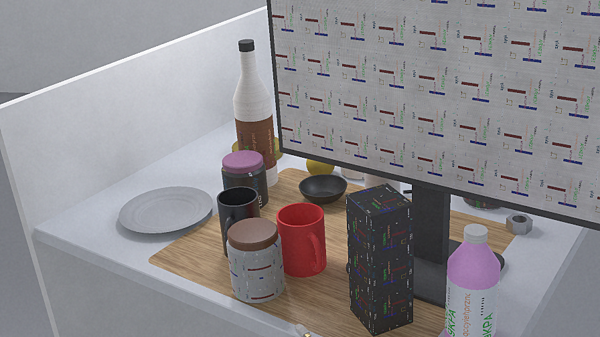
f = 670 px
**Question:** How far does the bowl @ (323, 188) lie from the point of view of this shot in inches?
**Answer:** 53.4 inches

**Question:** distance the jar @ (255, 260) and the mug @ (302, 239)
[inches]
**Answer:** 3.9 inches

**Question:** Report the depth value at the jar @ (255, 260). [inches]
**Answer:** 39.6 inches

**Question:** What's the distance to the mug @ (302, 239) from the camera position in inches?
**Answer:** 42.1 inches

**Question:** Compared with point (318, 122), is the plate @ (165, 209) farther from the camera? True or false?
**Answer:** true

